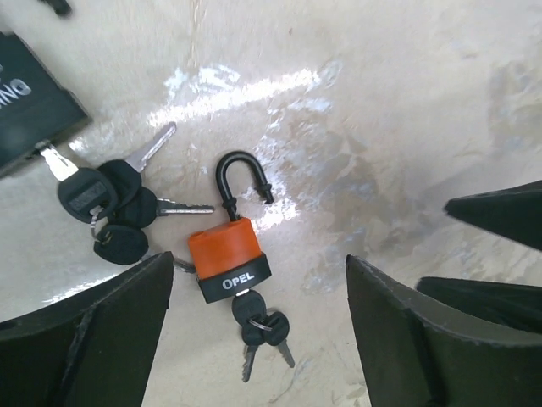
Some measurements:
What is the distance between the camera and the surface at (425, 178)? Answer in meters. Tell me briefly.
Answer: In this image, the depth of the surface at (425, 178) is roughly 0.272 m.
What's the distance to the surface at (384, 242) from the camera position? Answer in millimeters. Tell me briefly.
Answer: Measured from the camera, the surface at (384, 242) is 269 mm away.
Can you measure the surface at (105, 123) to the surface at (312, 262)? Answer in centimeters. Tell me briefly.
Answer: A string stretched from the surface at (105, 123) to the surface at (312, 262) would measure 16.6 cm.
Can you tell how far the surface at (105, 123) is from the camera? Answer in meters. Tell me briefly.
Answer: In camera coordinates, the surface at (105, 123) has a depth of 0.187 m.
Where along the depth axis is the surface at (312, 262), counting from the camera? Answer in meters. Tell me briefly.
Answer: The camera sees the surface at (312, 262) at a depth of 0.249 m.
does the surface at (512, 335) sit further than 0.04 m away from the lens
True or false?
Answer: True.
